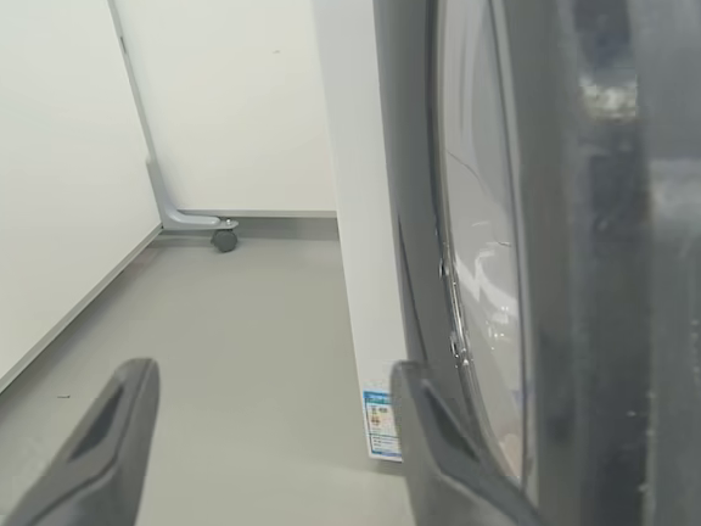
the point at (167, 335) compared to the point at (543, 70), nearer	The point at (543, 70)
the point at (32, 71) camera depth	926 millimetres
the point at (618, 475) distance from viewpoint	106 millimetres
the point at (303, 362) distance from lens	948 millimetres
